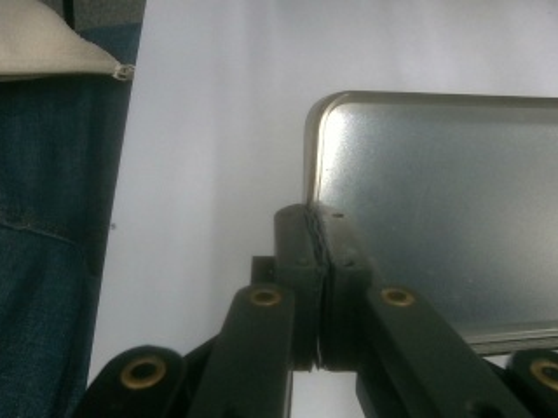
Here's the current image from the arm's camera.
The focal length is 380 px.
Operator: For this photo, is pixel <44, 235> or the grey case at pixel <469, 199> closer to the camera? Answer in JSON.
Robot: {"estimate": "grey case at pixel <469, 199>"}
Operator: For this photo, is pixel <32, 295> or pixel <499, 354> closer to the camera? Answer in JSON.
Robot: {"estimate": "pixel <499, 354>"}
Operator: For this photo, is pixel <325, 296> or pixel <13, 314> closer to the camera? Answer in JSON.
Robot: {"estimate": "pixel <325, 296>"}
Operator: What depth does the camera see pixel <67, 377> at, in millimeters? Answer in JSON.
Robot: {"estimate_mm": 215}
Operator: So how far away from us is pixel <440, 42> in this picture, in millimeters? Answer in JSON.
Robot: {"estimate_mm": 239}
